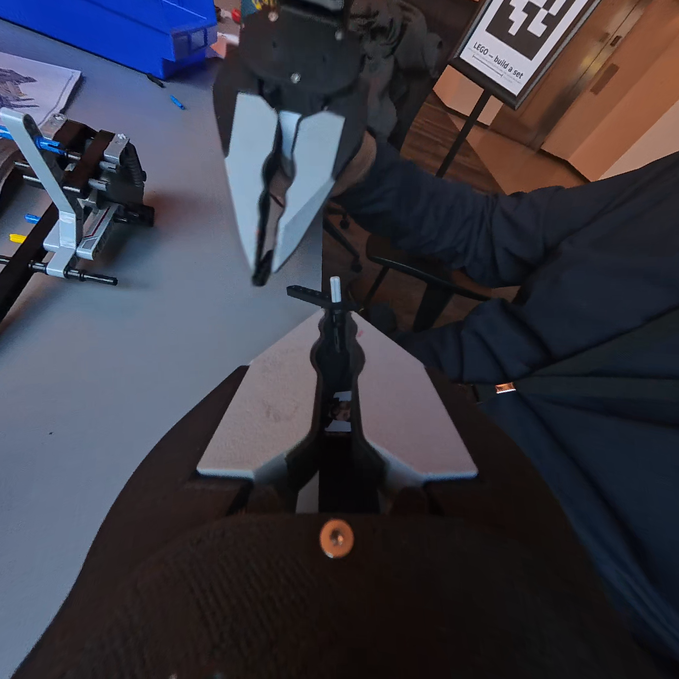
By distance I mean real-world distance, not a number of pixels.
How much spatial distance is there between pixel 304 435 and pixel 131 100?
0.47 meters

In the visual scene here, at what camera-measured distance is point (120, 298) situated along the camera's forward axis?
18.3 cm

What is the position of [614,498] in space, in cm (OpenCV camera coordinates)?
(19.1, 11.0, 19.8)

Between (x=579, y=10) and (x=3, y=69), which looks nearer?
(x=3, y=69)

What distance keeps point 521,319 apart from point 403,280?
4.473 feet

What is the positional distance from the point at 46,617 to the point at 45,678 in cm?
10.5

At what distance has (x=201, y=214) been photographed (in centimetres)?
25.6

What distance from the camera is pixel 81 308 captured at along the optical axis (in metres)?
0.17

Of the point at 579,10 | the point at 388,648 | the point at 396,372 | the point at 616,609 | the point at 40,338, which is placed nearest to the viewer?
the point at 388,648

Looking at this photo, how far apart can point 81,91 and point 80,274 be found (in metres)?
0.30

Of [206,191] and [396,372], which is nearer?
[396,372]

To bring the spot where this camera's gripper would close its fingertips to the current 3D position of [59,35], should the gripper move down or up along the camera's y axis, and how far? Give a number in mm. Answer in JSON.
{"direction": "up", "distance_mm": 363}

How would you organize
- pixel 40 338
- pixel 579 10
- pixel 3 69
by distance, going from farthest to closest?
pixel 579 10, pixel 3 69, pixel 40 338

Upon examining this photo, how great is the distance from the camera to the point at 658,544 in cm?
18.2

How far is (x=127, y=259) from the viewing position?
0.664 ft

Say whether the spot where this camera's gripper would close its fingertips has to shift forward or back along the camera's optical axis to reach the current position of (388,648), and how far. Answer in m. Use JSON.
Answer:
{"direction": "back", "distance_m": 0.113}

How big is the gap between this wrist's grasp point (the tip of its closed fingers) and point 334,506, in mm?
107

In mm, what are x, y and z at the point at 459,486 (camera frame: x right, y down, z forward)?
(26, 32, 62)

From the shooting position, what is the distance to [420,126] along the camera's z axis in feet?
12.45

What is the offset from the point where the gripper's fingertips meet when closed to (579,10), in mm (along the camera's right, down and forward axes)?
(527, -706, 472)

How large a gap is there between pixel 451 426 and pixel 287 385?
48 millimetres

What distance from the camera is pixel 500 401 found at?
25.8cm

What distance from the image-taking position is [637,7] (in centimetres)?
399.1

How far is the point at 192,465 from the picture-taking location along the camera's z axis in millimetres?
65

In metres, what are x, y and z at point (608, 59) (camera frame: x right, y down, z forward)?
(4.101, -4.279, 4.350)

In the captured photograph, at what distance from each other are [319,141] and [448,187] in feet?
0.89

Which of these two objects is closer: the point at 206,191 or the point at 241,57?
the point at 241,57
